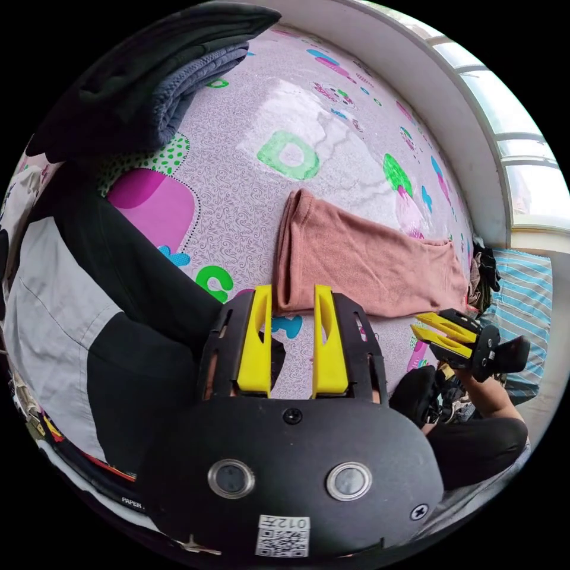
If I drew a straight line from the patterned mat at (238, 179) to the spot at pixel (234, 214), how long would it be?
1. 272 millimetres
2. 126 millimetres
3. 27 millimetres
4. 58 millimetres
4
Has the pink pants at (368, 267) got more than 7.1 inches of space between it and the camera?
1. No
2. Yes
2
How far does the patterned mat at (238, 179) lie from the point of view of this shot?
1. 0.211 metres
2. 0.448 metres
1
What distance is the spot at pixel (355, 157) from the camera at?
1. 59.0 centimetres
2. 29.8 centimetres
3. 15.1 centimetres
2
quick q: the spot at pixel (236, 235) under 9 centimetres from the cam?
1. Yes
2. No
2
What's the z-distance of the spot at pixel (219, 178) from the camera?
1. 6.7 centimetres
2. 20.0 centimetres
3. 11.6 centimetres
2
